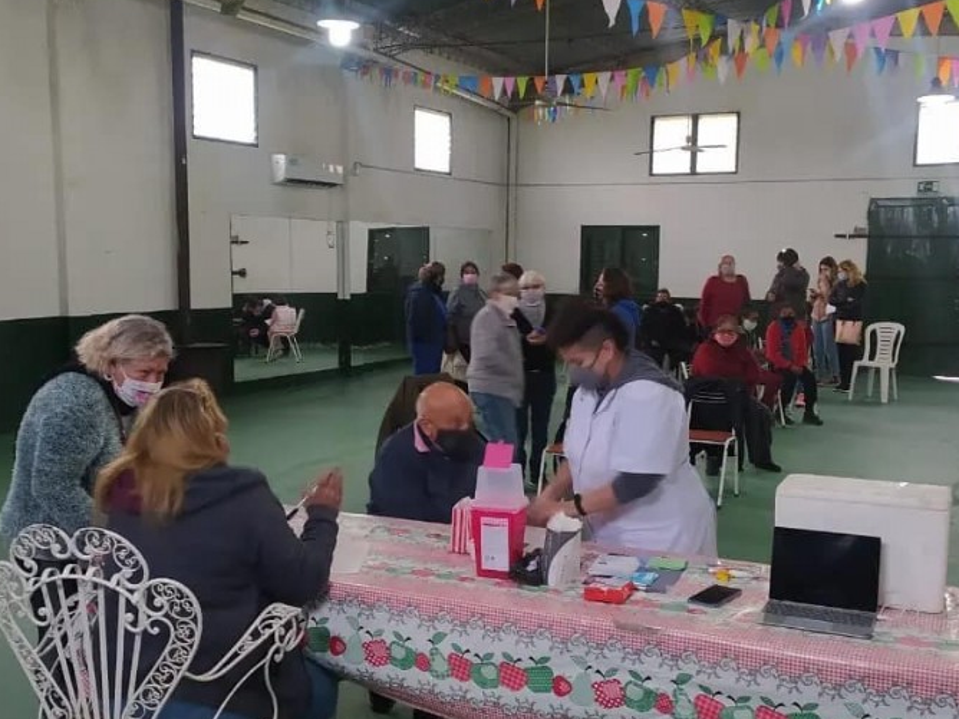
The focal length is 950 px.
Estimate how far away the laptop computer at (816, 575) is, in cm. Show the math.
Edges: (769, 576), (880, 588)
Real span ≈ 22.9 cm
Apparent span = sqrt((880 - 769)^2 + (588 - 576)^2) = 112 px
Depth = focal length * real span / apparent span = 950 * 22.9 / 112 = 194.2 cm
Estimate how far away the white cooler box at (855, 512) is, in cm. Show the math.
Edges: (773, 525), (951, 525)
Real span ≈ 36.2 cm
Apparent span = 951 - 773 = 178 px
Depth = focal length * real span / apparent span = 950 * 36.2 / 178 = 193.2 cm
